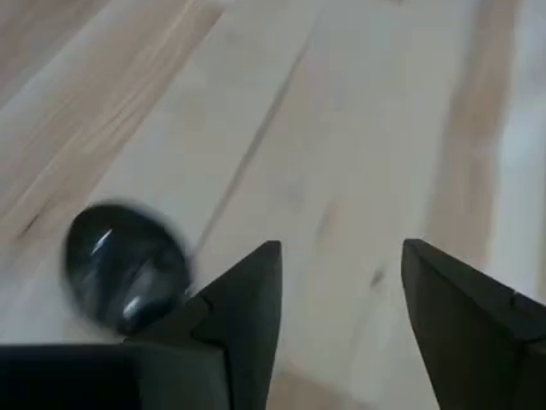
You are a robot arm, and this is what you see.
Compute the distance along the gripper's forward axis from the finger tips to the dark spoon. 2.4 cm
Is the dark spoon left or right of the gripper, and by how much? left: 7.2 cm
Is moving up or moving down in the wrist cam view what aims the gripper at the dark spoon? down
